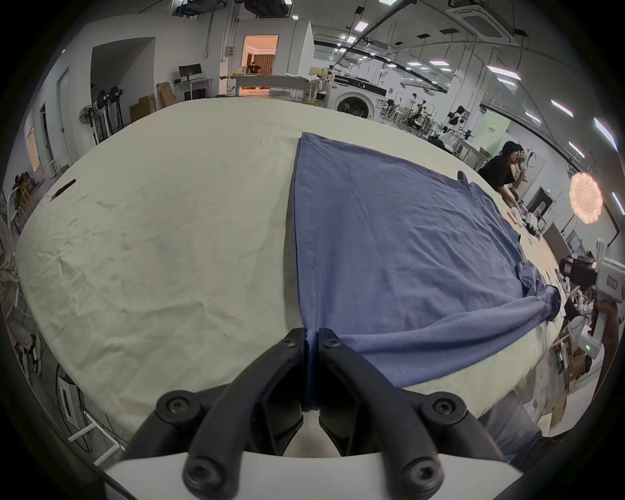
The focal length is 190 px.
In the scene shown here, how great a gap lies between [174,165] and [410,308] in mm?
362

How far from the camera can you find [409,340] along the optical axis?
114mm

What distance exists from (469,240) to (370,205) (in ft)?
0.66

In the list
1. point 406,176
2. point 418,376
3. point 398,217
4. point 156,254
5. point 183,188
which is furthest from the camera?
point 406,176

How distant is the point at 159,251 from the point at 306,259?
5.56 inches

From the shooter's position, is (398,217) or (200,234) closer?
(200,234)

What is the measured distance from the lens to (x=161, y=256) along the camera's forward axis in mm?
132

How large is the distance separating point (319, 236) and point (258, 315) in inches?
3.81

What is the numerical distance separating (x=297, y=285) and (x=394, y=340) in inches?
3.42

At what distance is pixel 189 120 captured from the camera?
1.222 ft

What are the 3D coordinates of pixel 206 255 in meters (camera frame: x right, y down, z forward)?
(-0.093, 0.005, 0.145)

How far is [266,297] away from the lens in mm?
139

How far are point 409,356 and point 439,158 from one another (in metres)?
0.82

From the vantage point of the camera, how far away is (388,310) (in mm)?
134

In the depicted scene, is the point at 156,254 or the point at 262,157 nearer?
the point at 156,254

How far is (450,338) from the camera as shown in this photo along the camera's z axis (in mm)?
117

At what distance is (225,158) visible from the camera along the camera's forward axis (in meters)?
0.24

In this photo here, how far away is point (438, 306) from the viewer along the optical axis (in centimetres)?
14.0

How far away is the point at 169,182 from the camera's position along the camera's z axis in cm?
19.1

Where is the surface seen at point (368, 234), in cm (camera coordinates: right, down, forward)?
(6.3, -1.8, 20.5)

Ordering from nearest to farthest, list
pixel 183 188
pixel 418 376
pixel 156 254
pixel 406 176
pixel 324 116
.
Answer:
1. pixel 418 376
2. pixel 156 254
3. pixel 183 188
4. pixel 406 176
5. pixel 324 116

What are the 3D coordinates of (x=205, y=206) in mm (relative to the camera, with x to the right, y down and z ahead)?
(-118, -49, 177)

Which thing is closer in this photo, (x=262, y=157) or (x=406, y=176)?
(x=262, y=157)
